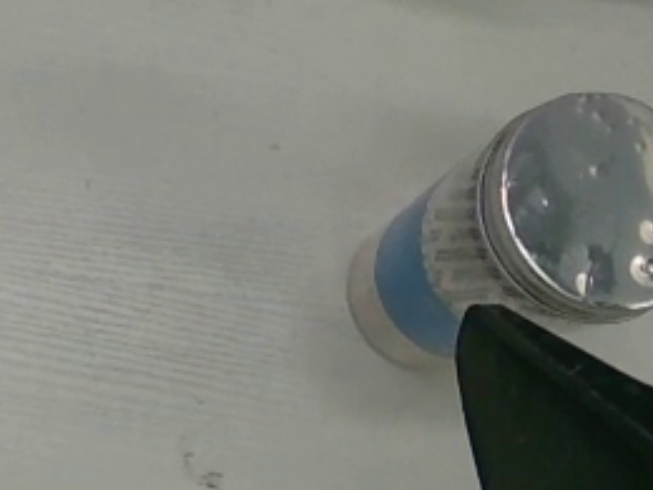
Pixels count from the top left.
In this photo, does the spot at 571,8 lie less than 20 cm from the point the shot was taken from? no
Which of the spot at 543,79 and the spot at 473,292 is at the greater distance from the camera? spot at 543,79
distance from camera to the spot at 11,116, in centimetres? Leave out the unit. 36.4
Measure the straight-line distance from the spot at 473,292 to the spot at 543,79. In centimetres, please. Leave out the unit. 17.7
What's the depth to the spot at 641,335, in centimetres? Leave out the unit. 40.2
